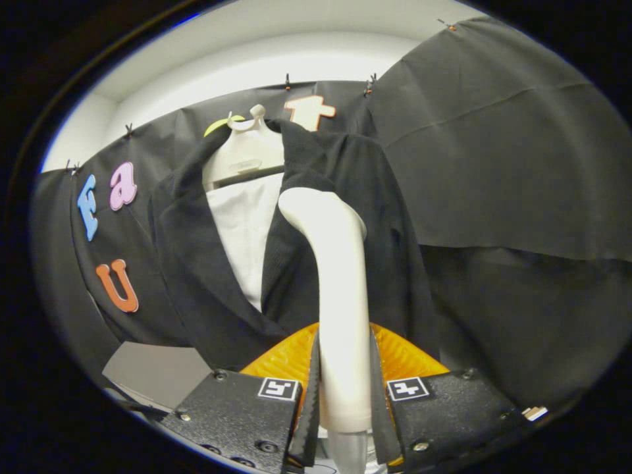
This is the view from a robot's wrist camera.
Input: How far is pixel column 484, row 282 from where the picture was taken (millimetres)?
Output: That's 386 millimetres.
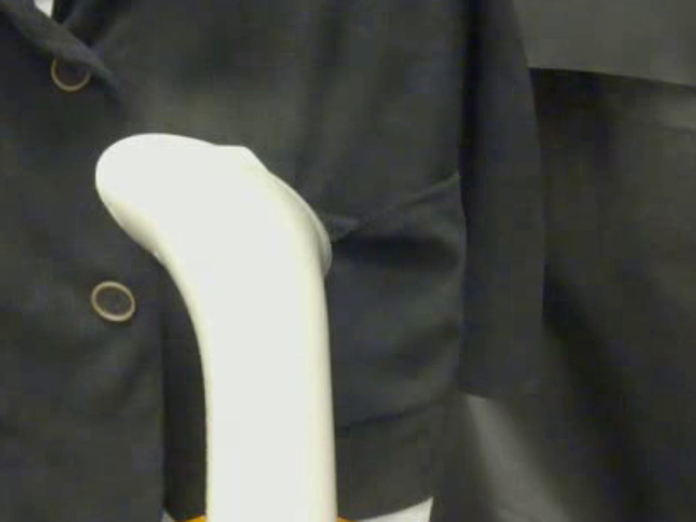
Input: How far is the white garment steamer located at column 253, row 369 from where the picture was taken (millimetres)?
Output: That's 126 millimetres.
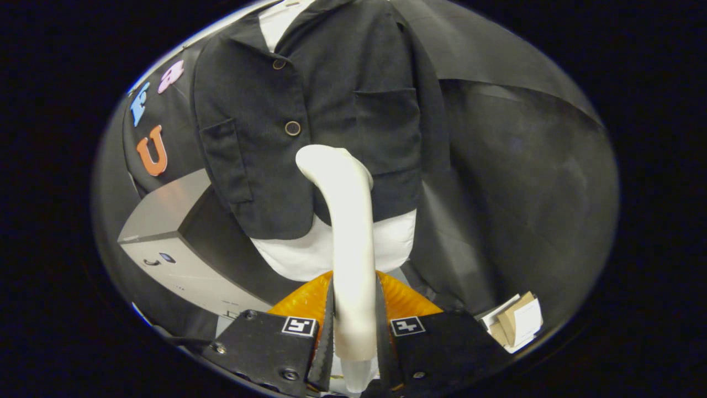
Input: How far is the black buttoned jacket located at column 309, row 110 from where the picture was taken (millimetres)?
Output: That's 188 millimetres.
